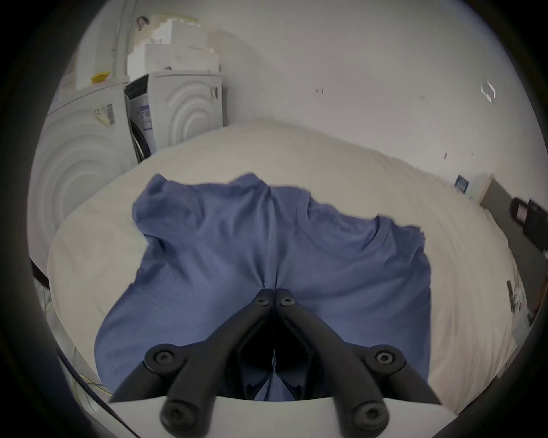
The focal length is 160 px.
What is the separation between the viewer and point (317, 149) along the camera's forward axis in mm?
546

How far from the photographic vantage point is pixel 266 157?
1.424ft

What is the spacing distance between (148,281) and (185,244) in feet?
0.232

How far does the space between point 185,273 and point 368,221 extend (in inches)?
11.31

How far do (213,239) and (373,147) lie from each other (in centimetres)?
108.8

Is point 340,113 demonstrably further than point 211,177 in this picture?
Yes

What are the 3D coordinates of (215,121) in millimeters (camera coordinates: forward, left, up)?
(856, 366, 614)

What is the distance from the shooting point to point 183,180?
0.316 metres

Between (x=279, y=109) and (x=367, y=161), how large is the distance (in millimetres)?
688

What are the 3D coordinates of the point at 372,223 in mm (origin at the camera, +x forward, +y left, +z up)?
(247, -168, -6)

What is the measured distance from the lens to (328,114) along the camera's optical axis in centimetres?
83.2

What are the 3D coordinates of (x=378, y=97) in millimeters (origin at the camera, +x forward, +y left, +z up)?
(647, -621, 732)

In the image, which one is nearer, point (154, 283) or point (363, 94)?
point (154, 283)

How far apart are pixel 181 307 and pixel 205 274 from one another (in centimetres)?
4.8

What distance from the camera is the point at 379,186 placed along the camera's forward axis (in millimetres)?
386

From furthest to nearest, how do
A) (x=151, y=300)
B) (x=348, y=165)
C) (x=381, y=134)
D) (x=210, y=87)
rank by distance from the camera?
1. (x=381, y=134)
2. (x=210, y=87)
3. (x=348, y=165)
4. (x=151, y=300)

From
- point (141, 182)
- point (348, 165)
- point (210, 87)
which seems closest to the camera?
point (141, 182)

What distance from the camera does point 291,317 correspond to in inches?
2.90

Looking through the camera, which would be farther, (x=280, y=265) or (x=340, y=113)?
(x=340, y=113)

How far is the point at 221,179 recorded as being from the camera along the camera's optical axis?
0.326 meters

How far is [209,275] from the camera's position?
0.554 feet

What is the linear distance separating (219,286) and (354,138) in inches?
42.53

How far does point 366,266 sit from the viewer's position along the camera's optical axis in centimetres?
19.3
